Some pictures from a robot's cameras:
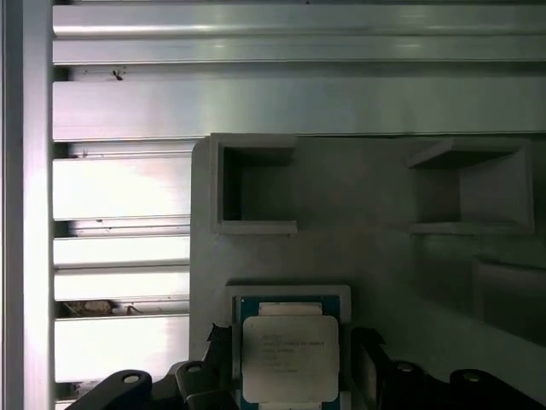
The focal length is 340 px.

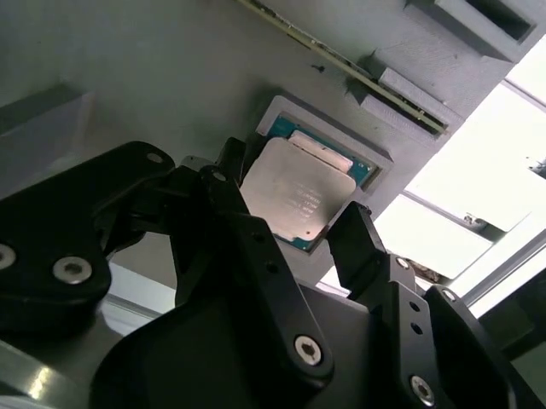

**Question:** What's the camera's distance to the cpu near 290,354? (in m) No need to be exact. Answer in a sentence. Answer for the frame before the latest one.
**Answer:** The photo places the cpu near 290,354 at a depth of 0.15 m.

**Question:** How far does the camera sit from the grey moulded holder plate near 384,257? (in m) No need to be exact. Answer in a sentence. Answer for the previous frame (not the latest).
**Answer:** The photo places the grey moulded holder plate near 384,257 at a depth of 0.17 m.

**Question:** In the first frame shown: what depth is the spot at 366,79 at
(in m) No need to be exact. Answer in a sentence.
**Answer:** From where the picture was taken, the spot at 366,79 is about 0.18 m away.

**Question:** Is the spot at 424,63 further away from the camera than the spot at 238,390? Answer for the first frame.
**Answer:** Yes

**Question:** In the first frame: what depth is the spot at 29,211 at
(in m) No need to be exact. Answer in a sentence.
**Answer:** The distance from the camera to the spot at 29,211 is 0.17 m.

